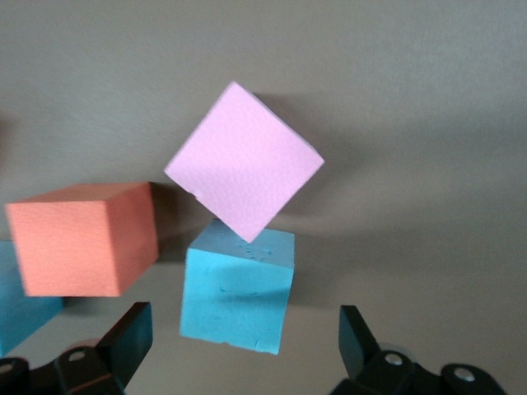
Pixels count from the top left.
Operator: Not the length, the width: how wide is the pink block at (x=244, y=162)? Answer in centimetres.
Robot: 5.9
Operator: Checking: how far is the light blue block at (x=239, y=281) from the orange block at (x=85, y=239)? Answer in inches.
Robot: 3.6
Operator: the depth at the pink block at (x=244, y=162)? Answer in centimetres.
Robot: 16.2
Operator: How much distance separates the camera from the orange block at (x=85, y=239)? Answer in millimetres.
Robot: 181
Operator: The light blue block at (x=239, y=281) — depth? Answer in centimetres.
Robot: 18.3
